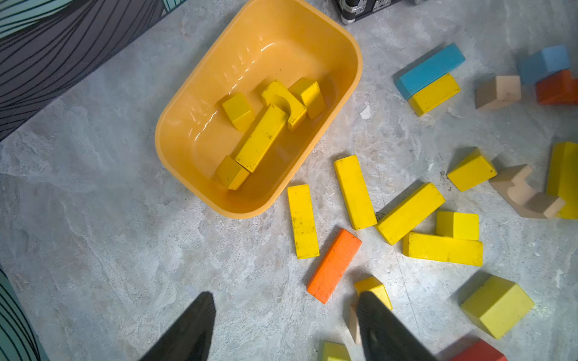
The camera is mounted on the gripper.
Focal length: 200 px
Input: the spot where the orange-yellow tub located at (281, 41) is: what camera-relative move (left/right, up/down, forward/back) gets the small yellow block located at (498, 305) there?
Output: 251 millimetres left, 328 millimetres up, 68 millimetres forward
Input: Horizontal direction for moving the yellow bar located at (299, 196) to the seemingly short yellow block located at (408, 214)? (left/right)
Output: right
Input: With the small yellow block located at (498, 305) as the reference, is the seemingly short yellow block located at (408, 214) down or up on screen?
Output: up
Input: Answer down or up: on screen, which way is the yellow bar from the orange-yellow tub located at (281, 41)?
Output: down
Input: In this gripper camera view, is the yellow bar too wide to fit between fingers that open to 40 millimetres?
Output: no
